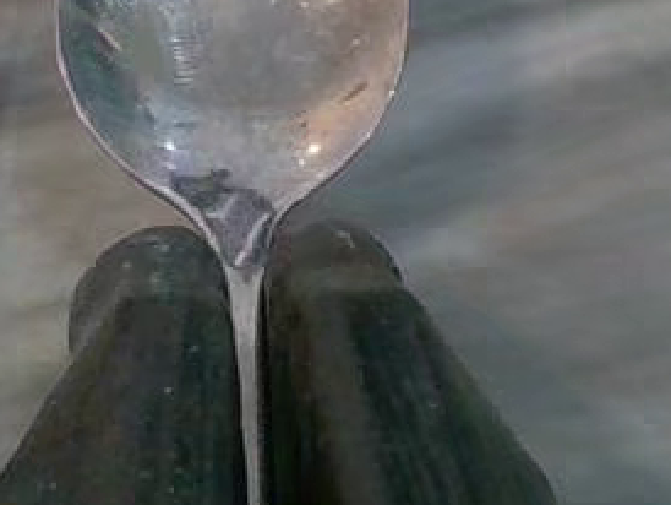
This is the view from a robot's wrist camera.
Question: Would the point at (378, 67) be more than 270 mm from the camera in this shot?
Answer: nope

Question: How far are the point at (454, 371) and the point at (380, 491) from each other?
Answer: Approximately 14 mm.

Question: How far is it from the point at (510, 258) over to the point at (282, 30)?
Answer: The distance is about 38 mm.

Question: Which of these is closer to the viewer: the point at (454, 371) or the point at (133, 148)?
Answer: Pretty sure it's the point at (454, 371).

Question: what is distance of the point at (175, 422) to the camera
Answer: Roughly 66 mm from the viewpoint.

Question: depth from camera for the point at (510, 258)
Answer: 123 mm.

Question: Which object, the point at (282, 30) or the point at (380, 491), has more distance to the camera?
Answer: I think the point at (282, 30).

